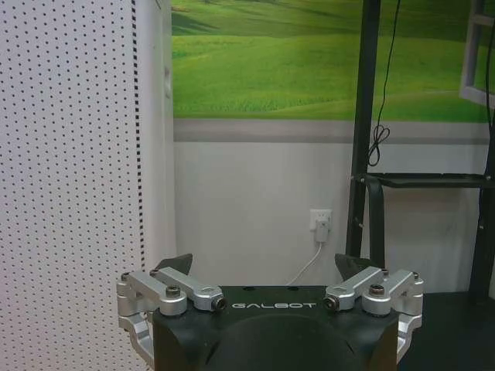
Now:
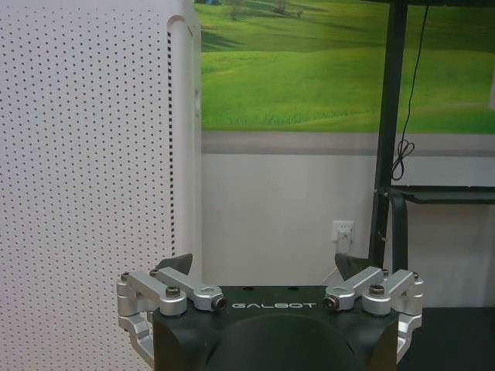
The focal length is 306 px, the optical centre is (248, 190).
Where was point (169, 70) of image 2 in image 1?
[134, 41]
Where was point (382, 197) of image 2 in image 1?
[359, 183]
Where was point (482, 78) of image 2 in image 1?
[452, 67]
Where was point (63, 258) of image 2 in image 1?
[19, 248]
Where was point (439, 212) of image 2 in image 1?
[414, 199]
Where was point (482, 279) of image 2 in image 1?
[454, 264]
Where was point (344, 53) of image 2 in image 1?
[320, 39]
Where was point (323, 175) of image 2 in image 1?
[300, 163]
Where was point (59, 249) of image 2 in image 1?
[15, 238]
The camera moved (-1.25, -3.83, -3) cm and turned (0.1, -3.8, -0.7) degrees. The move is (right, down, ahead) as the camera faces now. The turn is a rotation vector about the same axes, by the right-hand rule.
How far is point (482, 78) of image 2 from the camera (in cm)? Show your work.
Match in image 1: (452, 67)
Lens distortion: small
Corrected for the turn = (452, 67) rotated by (-0.1, 3.8, 0.7) degrees = (484, 64)
Disparity in y = 64 - 78 = -14 px
Pixels from centre = 64 - 190 = -126 px
Depth = (focal length · move down - pixels from centre · move ahead) / disparity = (306 · (-3.83) - (-126) · (-3)) / (-14) = (-1171.98 - 378) / (-14) = -1549.98 / (-14) = 110.7 cm
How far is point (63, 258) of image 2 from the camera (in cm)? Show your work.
Match in image 1: (19, 248)
Lens distortion: small
Corrected for the turn = (19, 248) rotated by (-0.1, 3.8, 0.7) degrees = (48, 243)
Disparity in x = 48 - 63 = -15 px
Pixels from centre = 48 - 248 = -200 px
Depth = (focal length · move right - pixels from centre · move ahead) / disparity = (306 · (-1.25) - (-200) · (-3)) / (-15) = (-382.5 - 600) / (-15) = -982.5 / (-15) = 65.5 cm
